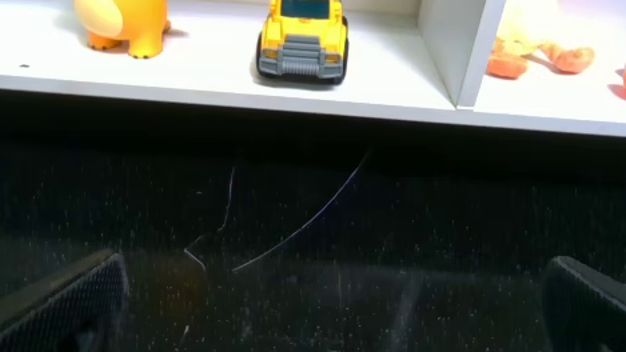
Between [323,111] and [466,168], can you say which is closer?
[323,111]

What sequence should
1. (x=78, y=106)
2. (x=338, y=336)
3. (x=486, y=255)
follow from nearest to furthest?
(x=338, y=336)
(x=486, y=255)
(x=78, y=106)

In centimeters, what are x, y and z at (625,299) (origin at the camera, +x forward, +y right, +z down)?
(7.6, 5.3, 2.1)

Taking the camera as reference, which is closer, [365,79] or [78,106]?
[365,79]

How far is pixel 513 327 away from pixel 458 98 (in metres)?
0.148

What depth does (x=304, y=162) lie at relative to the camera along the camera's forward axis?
38.5 cm

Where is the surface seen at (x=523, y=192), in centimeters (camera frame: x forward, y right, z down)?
(37.4, 18.1, 1.4)

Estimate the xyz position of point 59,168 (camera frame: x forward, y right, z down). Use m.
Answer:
(0.357, -0.212, -0.006)

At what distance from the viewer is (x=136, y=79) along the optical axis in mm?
295

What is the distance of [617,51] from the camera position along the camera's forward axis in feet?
1.300

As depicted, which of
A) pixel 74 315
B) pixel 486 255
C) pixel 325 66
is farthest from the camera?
pixel 486 255

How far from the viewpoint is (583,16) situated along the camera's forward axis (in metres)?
0.390

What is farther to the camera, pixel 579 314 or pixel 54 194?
pixel 54 194

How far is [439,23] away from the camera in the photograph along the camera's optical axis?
0.345 m

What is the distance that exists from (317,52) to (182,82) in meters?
0.097

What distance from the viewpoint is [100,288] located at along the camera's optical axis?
92mm

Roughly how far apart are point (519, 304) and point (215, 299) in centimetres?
19.3

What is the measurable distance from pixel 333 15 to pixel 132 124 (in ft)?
0.782

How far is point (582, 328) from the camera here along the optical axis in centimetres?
8.3

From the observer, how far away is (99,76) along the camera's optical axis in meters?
0.295

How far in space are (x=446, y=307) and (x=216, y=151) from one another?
0.754 feet

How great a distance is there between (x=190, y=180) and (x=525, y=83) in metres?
0.277

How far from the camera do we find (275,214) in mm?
333
